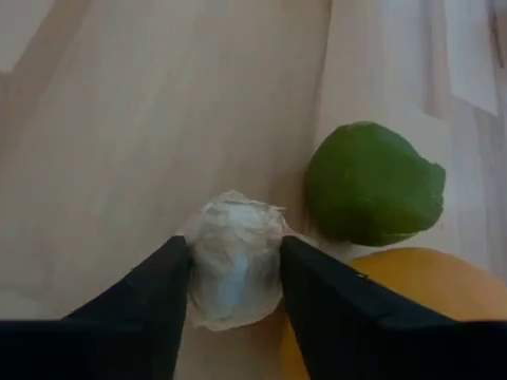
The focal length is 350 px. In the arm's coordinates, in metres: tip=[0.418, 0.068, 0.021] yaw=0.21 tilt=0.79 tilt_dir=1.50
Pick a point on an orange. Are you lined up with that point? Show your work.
Orange: at (428, 290)
Going straight down, the gripper lands at: (238, 250)
Offset right in the picture ≈ 0.053 m
Offset up in the picture ≈ -0.012 m
Picture right, in the arm's axes = (cos(yaw), sin(yaw)) = (cos(0.21), sin(0.21)) = (0.978, 0.208)
Picture up, in the arm's axes = (-sin(yaw), cos(yaw)) = (-0.208, 0.978)
Move = offset right × picture right + offset up × picture up = 0.053 × (0.978, 0.208) + (-0.012) × (-0.208, 0.978) = (0.054, -0.001) m
New position = tip + move = (0.418, 0.068) + (0.054, -0.001) = (0.472, 0.067) m
Length of the move = √(0.054² + (-0.001)²) = 0.054 m
Lined up (within 0.02 m)? 0.054 ≥ 0.02, so no
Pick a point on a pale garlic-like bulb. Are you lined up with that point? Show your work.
Pale garlic-like bulb: at (230, 259)
Going straight down, the gripper lands at: (238, 250)
Offset right in the picture ≈ -0.006 m
Offset up in the picture ≈ -0.004 m
Picture right, in the arm's axes = (cos(yaw), sin(yaw)) = (cos(0.21), sin(0.21)) = (0.978, 0.208)
Picture up, in the arm's axes = (-sin(yaw), cos(yaw)) = (-0.208, 0.978)
Move = offset right × picture right + offset up × picture up = -0.006 × (0.978, 0.208) + (-0.004) × (-0.208, 0.978) = (-0.005, -0.005) m
New position = tip + move = (0.418, 0.068) + (-0.005, -0.005) = (0.413, 0.063) m
Length of the move = √((-0.005)² + (-0.005)²) = 0.007 m
Lined up (within 0.02 m)? 0.007 < 0.02, so yes
